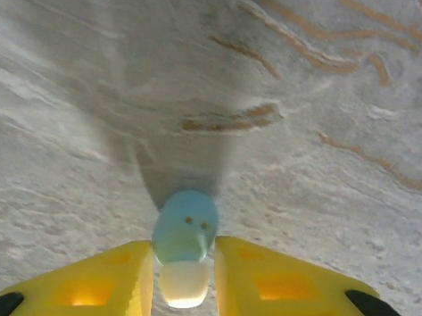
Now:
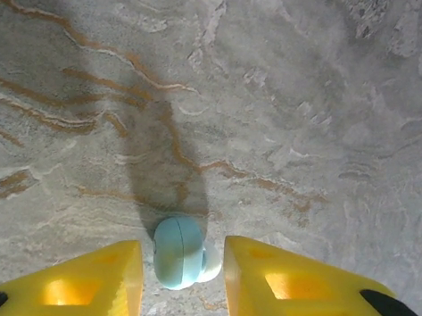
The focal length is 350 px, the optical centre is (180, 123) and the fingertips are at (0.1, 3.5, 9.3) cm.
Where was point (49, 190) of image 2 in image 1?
[290, 131]
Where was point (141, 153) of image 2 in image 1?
[400, 110]
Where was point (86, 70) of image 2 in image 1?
[362, 1]
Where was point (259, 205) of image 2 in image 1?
out of view
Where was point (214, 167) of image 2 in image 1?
out of view
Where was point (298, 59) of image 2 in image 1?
out of view
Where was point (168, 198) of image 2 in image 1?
[418, 172]
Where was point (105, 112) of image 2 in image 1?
[372, 52]
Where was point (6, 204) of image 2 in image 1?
[247, 137]
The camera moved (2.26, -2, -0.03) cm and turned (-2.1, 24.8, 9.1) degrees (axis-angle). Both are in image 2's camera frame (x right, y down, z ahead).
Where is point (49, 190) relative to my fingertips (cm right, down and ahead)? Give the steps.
Same point in image 1: (290, 131)
Lens distortion: small
With the camera's turn undone = (290, 131) rotated by (2.1, -24.8, -9.1) degrees = (134, 113)
Disparity in x = 134 - 49 = 85 px
Pixels from centre = 134 - 180 = -46 px
Depth = (focal length * move right - pixels from centre * move ahead) / disparity = (350 * 2.26 - (-46) * (-0.03)) / 85 = (791 - 1.38) / 85 = 789.62 / 85 = 9.3 cm
Right of the camera = (x - centre x) * depth / focal length = (49 - 180) * 9.3 / 350 = -3.5 cm
Down from the camera = (y - centre y) * depth / focal length = (190 - 123) * 9.3 / 350 = 1.8 cm
Offset = (right, down, depth) - fingertips = (-3.5, 1.8, 9.3) - (0.1, 3.5, 9.3) = (-3.6, -1.7, 0.0) cm
Between the fingers? maybe
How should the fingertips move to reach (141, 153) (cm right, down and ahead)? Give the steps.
Same point in image 1: (400, 110)
Lens distortion: small
With the camera's turn undone = (400, 110) rotated by (2.1, -24.8, -9.1) degrees = (221, 81)
Disparity in x = 221 - 141 = 80 px
Pixels from centre = 221 - 180 = 41 px
Depth = (focal length * move right - pixels from centre * move ahead) / disparity = (350 * 2.26 - 41 * (-0.03)) / 80 = (791 - (-1.23)) / 80 = 792.23 / 80 = 9.9 cm
Right of the camera = (x - centre x) * depth / focal length = (141 - 180) * 9.9 / 350 = -1.1 cm
Down from the camera = (y - centre y) * depth / focal length = (153 - 123) * 9.9 / 350 = 0.8 cm
Offset = (right, down, depth) - fingertips = (-1.1, 0.8, 9.9) - (0.1, 3.5, 9.3) = (-1.2, -2.7, 0.6) cm
Between the fingers? no
